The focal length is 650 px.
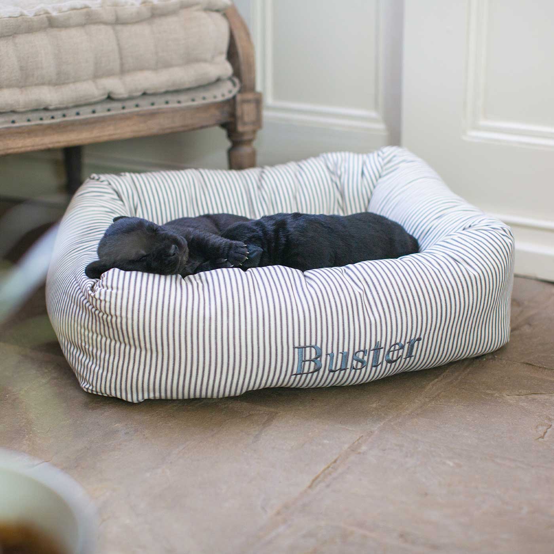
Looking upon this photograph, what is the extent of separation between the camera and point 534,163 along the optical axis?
5.70 ft

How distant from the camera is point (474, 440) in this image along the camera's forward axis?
1.06 metres

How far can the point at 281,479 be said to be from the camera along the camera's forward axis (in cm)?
97

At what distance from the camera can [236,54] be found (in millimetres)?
1811

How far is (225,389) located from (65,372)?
0.37m

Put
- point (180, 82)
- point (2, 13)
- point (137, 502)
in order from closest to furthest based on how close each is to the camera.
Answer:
point (137, 502)
point (2, 13)
point (180, 82)

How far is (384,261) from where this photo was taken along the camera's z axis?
122 centimetres

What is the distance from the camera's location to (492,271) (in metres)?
1.24

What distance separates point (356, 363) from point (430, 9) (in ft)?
3.62

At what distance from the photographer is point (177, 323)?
1.10m

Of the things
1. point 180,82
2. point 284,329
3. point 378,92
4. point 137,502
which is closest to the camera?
point 137,502

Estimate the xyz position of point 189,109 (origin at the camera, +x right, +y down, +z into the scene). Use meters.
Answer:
(-0.24, -0.45, 1.76)

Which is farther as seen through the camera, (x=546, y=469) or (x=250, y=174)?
(x=250, y=174)

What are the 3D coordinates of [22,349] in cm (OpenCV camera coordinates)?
(-55, 16, 141)

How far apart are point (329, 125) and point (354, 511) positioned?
1.47 metres

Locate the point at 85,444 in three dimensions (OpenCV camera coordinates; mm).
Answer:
(-314, 275, 1068)

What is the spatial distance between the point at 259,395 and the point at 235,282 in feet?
0.74

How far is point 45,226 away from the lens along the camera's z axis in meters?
2.18

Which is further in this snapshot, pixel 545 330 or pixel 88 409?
pixel 545 330

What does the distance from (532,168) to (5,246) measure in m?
1.56

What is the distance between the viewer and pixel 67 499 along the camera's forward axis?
25.0 inches

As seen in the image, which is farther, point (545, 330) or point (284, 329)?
point (545, 330)

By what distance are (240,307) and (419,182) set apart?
2.19 ft
